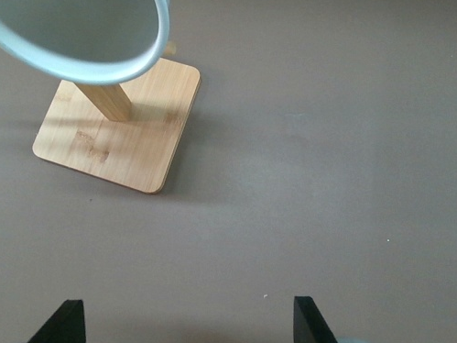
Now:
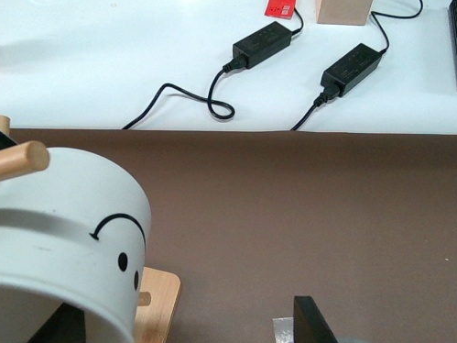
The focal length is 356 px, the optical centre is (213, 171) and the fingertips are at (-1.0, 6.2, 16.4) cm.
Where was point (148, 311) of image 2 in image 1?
[169, 97]
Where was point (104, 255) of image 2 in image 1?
out of view
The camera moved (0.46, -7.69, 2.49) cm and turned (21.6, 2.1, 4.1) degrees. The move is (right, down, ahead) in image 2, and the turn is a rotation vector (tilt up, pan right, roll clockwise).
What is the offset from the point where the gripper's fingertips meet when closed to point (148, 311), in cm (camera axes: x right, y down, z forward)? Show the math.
Match in image 1: (169, 97)
Lens distortion: small
Corrected for the turn = (169, 97) rotated by (-21.6, -2.1, -4.1) degrees = (155, 237)
Shift in y = 237 - 311 = -74 px
Pixels from centre = 237 - 171 = 66 px
Depth = (focal length * move down - pixels from centre * move ahead) / shift = (356 * (-7.69) - 66 * 2.49) / (-74) = (-2737.64 - 164.34) / (-74) = -2901.98 / (-74) = 39.2 cm
Right of the camera = (x - centre x) * depth / focal length = (148 - 213) * 39.2 / 356 = -7.2 cm
Down from the camera = (y - centre y) * depth / focal length = (311 - 171) * 39.2 / 356 = 15.4 cm
Offset = (right, down, depth) - fingertips = (-7.2, 15.4, 39.2) - (-1.0, 6.2, 16.4) = (-6.2, 9.2, 22.8) cm
Would the fingertips close on that exact spot? no
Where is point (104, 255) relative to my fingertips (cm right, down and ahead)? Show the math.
Match in image 1: out of view, so can't triangulate
Depth by eye ≈ 14.8 cm
Right of the camera = (x - centre x) * depth / focal length = (104 - 213) * 14.8 / 356 = -4.5 cm
Down from the camera = (y - centre y) * depth / focal length = (255 - 171) * 14.8 / 356 = 3.5 cm
Offset = (right, down, depth) - fingertips = (-4.5, 3.5, 14.8) - (-1.0, 6.2, 16.4) = (-3.5, -2.7, -1.6) cm
Would the fingertips close on that exact spot? no
